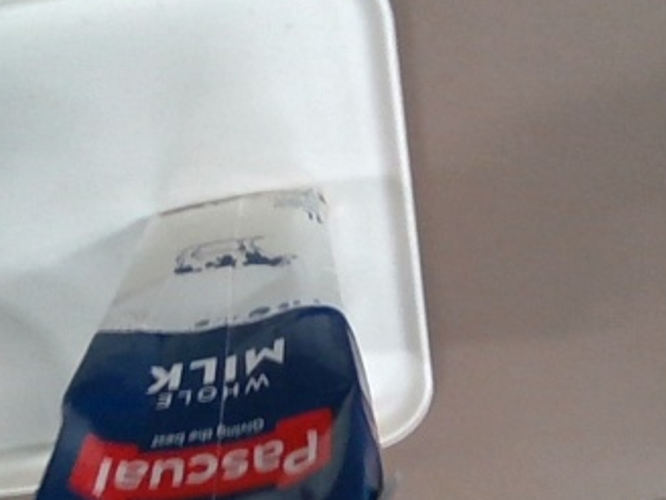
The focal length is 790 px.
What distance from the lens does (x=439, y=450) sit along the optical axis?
38.0cm

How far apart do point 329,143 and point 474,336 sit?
112 millimetres

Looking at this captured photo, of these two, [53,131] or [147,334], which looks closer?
[147,334]

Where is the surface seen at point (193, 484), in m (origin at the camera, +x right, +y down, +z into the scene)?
(-0.025, 0.043, 0.141)

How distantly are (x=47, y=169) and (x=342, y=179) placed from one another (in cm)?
11.6

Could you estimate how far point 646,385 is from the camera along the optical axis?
0.366m

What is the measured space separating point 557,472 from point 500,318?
0.317 ft

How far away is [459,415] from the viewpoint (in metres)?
0.371

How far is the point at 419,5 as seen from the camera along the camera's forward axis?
291 mm

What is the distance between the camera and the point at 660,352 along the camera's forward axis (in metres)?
0.358

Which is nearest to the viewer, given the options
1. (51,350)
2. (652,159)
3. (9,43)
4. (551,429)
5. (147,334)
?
(147,334)

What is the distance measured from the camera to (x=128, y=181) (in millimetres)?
310

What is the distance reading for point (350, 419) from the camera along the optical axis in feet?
0.501

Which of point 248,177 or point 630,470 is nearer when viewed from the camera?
point 248,177

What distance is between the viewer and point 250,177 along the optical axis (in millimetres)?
312

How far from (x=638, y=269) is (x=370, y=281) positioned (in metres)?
0.115

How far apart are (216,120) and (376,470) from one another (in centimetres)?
18.7

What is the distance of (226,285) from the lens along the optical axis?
8.58 inches

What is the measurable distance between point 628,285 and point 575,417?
0.072 m

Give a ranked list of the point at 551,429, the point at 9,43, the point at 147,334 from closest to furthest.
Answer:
1. the point at 147,334
2. the point at 9,43
3. the point at 551,429

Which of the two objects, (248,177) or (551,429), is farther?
(551,429)

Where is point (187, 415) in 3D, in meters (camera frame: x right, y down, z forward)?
(-0.030, 0.035, 0.161)

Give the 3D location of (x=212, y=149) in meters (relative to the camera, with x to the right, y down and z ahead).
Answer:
(-0.047, -0.039, 0.306)
